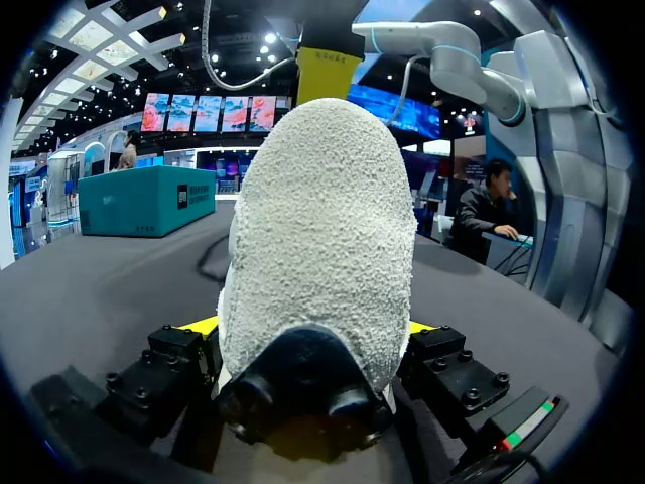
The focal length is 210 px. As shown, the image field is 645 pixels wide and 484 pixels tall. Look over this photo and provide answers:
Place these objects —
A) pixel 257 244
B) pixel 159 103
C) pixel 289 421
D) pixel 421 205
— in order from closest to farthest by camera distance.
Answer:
pixel 289 421 < pixel 257 244 < pixel 421 205 < pixel 159 103

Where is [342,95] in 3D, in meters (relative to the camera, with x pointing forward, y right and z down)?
(0.080, 0.012, -0.066)

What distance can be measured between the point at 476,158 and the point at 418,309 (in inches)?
170.83

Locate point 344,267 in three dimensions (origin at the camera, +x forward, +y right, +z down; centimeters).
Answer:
(6.2, 0.8, 0.8)

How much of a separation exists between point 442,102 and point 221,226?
5509 mm

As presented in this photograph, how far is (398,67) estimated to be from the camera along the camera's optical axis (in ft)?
11.338

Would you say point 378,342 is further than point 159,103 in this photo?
No

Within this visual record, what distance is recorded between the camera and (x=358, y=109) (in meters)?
0.068

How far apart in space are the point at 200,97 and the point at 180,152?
1.542 meters

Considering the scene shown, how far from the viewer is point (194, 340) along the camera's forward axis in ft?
0.209

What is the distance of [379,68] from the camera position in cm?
363.9

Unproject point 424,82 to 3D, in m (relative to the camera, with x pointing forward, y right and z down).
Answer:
(3.490, 2.572, -3.761)

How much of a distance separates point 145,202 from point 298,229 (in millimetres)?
411

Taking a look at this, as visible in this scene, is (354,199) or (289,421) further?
(354,199)

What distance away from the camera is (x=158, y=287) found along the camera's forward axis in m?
0.175

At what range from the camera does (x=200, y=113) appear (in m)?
4.074

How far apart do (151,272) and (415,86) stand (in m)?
5.869

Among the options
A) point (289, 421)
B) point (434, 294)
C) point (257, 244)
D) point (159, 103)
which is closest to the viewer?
point (289, 421)

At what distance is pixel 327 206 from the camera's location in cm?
6.4

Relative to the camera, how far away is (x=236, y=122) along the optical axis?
443.8cm

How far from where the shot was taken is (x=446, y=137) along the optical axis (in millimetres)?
3776

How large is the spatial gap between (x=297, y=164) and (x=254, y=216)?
0.070 feet
